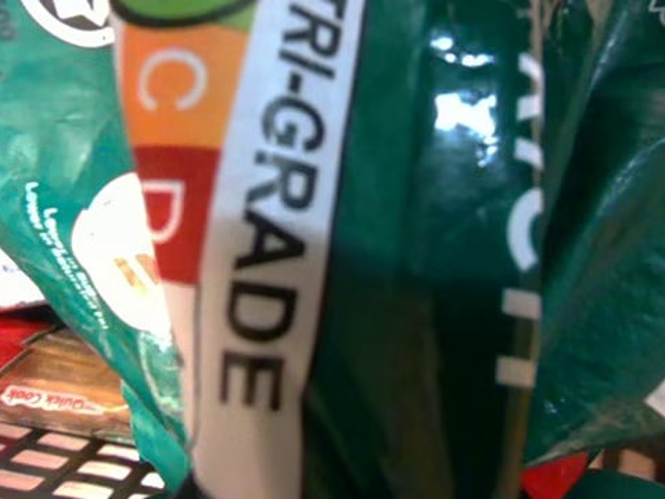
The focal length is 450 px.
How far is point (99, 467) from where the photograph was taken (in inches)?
10.20

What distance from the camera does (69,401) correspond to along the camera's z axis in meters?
0.27

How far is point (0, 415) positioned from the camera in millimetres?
269

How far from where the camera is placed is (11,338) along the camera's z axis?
277 mm

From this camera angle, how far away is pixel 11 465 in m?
0.25

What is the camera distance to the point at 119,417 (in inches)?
10.48

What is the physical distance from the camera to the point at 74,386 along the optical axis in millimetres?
268
